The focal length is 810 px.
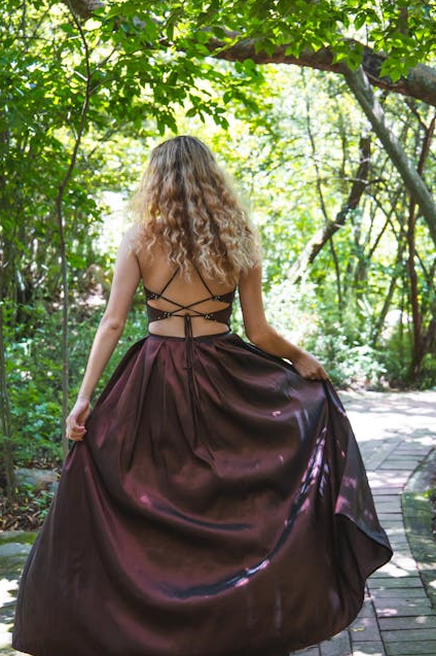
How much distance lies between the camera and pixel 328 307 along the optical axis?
10.4 m

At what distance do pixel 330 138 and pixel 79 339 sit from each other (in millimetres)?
4860

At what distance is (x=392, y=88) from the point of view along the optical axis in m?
6.02

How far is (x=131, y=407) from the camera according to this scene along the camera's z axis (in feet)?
9.54

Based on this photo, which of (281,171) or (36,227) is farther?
(281,171)

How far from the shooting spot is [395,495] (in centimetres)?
532

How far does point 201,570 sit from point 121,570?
262 mm

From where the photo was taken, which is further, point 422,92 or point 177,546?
point 422,92

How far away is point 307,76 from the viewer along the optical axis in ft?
35.3

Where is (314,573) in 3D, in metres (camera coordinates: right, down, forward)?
(0.32, 0.82, 2.69)

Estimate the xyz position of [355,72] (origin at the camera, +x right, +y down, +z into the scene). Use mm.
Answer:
(1120, -2081, 6656)

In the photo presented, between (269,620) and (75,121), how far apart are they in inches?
131

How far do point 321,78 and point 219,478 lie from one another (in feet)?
28.7

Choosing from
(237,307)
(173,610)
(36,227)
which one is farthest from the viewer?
(237,307)

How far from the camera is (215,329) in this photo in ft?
10.2

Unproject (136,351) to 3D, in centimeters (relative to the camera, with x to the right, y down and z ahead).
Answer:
(-32, 9, 312)

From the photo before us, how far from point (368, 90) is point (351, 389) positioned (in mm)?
4076

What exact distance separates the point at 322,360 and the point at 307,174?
2959mm

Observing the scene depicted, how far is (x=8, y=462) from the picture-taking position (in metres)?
5.30

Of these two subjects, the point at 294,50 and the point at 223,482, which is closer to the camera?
the point at 223,482

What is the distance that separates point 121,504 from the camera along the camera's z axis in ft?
9.03

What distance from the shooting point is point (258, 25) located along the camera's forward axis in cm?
415

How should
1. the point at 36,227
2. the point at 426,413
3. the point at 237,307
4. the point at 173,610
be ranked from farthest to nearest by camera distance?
1. the point at 237,307
2. the point at 426,413
3. the point at 36,227
4. the point at 173,610
